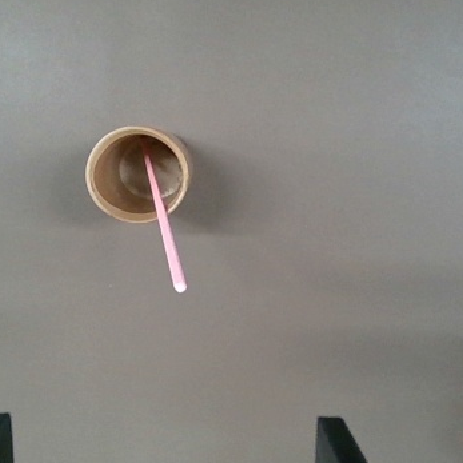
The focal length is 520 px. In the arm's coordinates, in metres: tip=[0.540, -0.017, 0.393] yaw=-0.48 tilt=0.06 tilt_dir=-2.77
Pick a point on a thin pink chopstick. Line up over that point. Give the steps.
Thin pink chopstick: pixel (175, 264)
Spot straight below the gripper: (203, 238)
Error right in the picture: about -0.014 m
Error up in the picture: about 0.012 m, after correcting for the viewing angle (in raw pixels, the point is below the landing spot)
Picture right, in the arm's axes = (cos(yaw), sin(yaw)) = (cos(-0.48), sin(-0.48)) = (0.887, -0.462)
Picture up, in the arm's axes = (-sin(yaw), cos(yaw)) = (0.462, 0.887)
Move = error right * picture right + error up * picture up = -0.014 * (0.887, -0.462) + 0.012 * (0.462, 0.887) = (-0.007, 0.017) m
Target = tip + move = (0.540, -0.017) + (-0.007, 0.017) = (0.533, 0.000) m
Distance to move = sqrt((-0.007)^2 + 0.017^2) = 0.018 m
Already lined up (within 0.02 m)? 0.018 < 0.02, so yes
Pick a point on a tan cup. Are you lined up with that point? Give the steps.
Tan cup: pixel (115, 172)
Spot straight below the gripper: (203, 238)
Error right in the picture: about -0.086 m
Error up in the picture: about 0.072 m
Picture right, in the arm's axes = (cos(yaw), sin(yaw)) = (cos(-0.48), sin(-0.48)) = (0.887, -0.462)
Picture up, in the arm's axes = (-sin(yaw), cos(yaw)) = (0.462, 0.887)
Move = error right * picture right + error up * picture up = -0.086 * (0.887, -0.462) + 0.072 * (0.462, 0.887) = (-0.043, 0.104) m
Target = tip + move = (0.540, -0.017) + (-0.043, 0.104) = (0.497, 0.087) m
Distance to move = sqrt((-0.043)^2 + 0.104^2) = 0.113 m
Lined up (within 0.02 m)? 0.113 >= 0.02, so no
